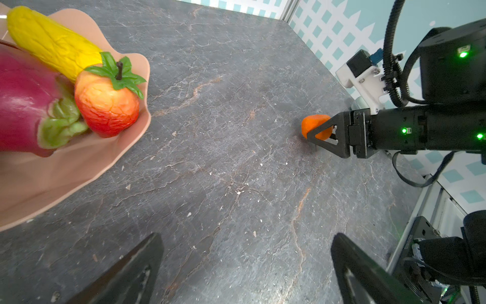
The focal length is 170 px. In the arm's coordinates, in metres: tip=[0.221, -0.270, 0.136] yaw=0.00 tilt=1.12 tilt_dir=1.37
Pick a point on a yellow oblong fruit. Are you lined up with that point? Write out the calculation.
Yellow oblong fruit: at (59, 46)
Where the gripper would land if lowered straight down: (201, 261)
Error right in the picture ≈ -0.178 m
Error up in the picture ≈ 0.165 m
Picture right, in the arm's axes = (cos(yaw), sin(yaw)) = (cos(0.00), sin(0.00)) = (1.000, 0.000)
Picture up, in the arm's axes = (-sin(yaw), cos(yaw)) = (0.000, 1.000)
Move = error right × picture right + error up × picture up = -0.178 × (1.000, 0.000) + 0.165 × (0.000, 1.000) = (-0.178, 0.165) m
Goal = tip + move = (0.221, -0.270) + (-0.178, 0.165) = (0.043, -0.105) m
Distance to move = √((-0.178)² + 0.165²) = 0.243 m
Lined up (within 0.02 m)? 0.243 ≥ 0.02, so no
